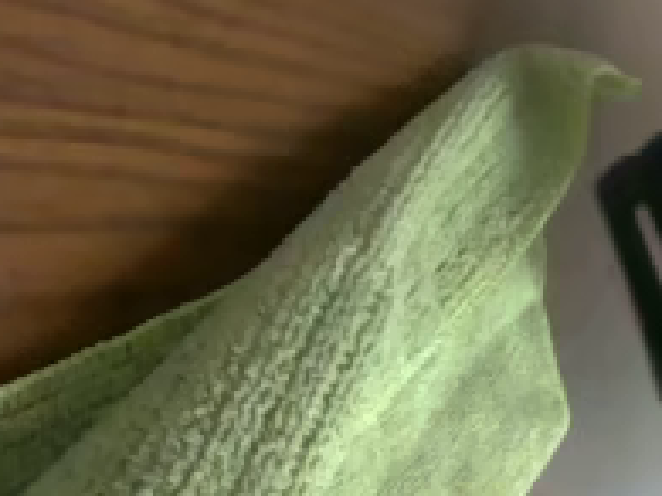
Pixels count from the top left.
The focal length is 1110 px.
Query: Compute the depth of the surface at 22,412 in camera coordinates. Answer in millimeters. Answer in a sentence.
Result: The camera is 184 millimeters from the surface at 22,412.
Query: quick check: the surface at 79,130 or the surface at 344,147 closer to cam? Answer in a sentence.
Result: The surface at 79,130 is in front.
Query: How far is the surface at 79,130 located from the surface at 351,388 (millimeters)? Tell me briefly.
Result: Best guess: 68 millimeters.
Query: the surface at 103,297 further than 300 millimeters from cam
(yes/no)
Result: no
Query: I need the actual distance from the surface at 168,90 to the surface at 22,412, not the on-screen one. Answer in millimeters. Tell me briefly.
Result: ~62 millimeters
Query: Quick one: depth of the surface at 168,90 (millimeters)? Answer in a sentence.
Result: The camera is 210 millimeters from the surface at 168,90.
Query: Would the surface at 609,280 be farther from the viewpoint than the surface at 351,388? (yes/no)
Result: yes
